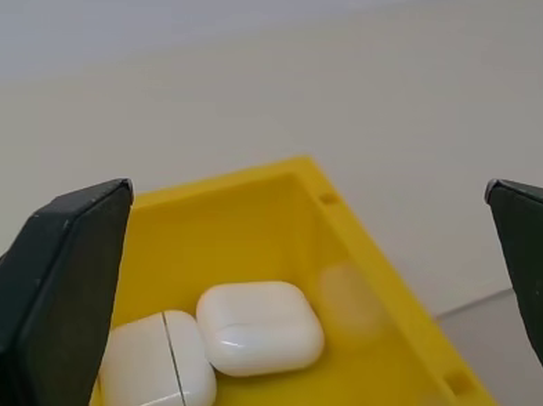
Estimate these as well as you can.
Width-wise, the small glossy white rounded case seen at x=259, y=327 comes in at 1.8 in.
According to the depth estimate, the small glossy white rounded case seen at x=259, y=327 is 8.3 in from the camera.
